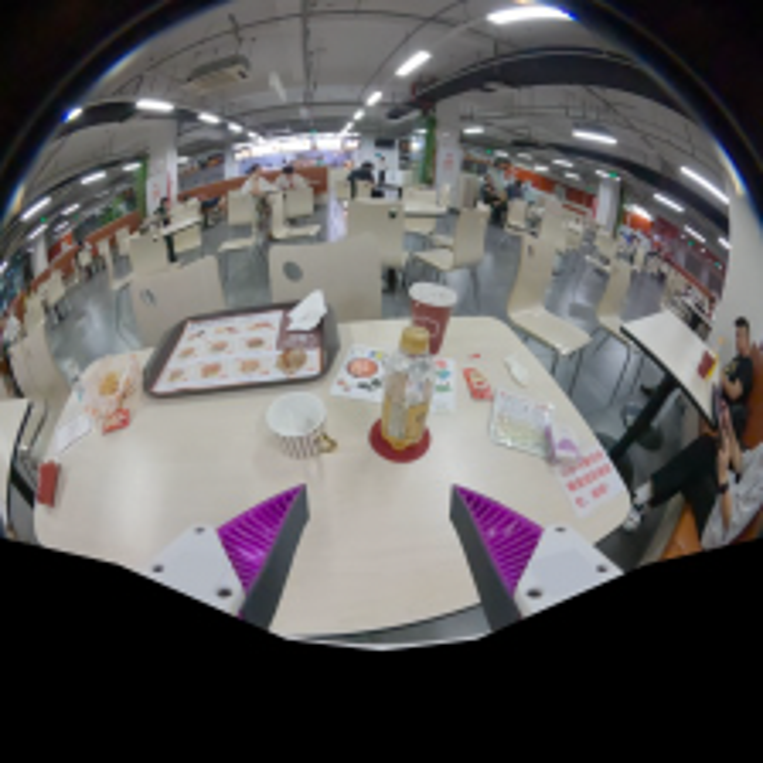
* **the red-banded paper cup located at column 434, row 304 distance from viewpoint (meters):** 0.507
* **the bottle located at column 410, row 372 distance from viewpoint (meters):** 0.330
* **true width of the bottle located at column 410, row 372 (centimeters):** 5.2
